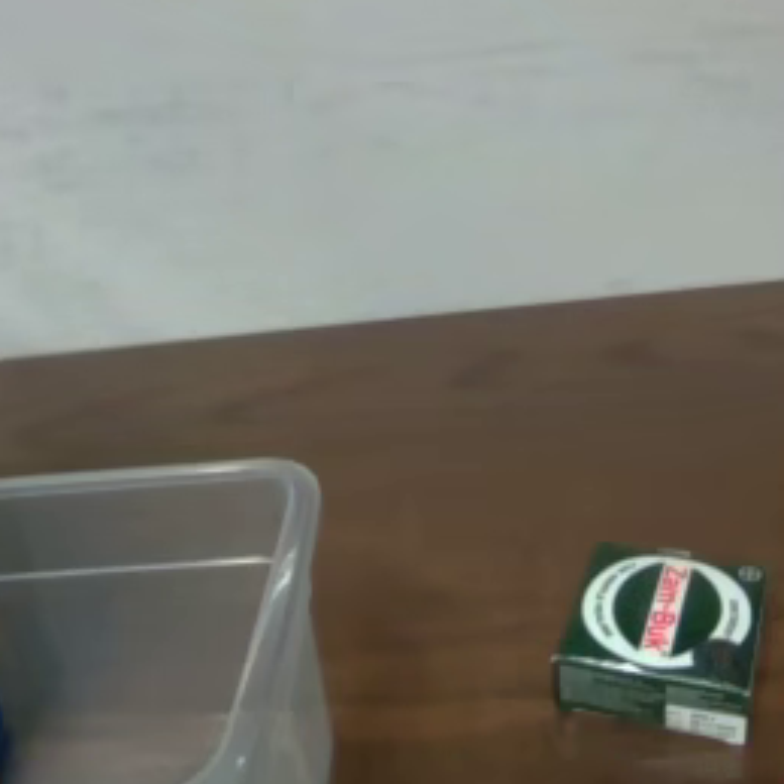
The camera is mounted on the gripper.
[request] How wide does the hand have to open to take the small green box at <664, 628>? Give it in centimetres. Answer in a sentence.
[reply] Width-wise, the small green box at <664, 628> comes in at 5.9 cm.
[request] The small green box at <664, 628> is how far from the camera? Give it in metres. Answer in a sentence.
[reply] In camera coordinates, the small green box at <664, 628> has a depth of 0.321 m.
